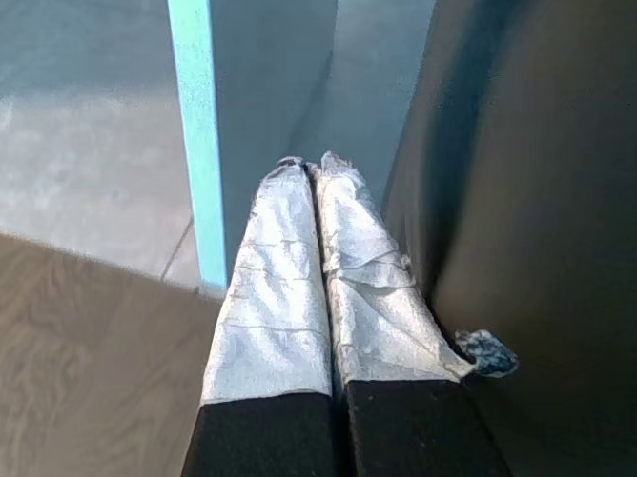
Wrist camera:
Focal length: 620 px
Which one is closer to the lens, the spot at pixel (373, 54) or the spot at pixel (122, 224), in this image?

The spot at pixel (122, 224).

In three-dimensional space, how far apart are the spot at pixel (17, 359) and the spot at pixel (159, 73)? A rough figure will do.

59 centimeters.

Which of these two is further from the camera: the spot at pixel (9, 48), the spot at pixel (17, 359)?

The spot at pixel (9, 48).

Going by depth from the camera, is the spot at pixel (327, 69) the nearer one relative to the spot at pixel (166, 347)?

No.

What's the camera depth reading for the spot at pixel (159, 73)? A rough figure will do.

115 centimeters.

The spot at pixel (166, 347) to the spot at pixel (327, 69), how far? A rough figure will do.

62 centimeters.

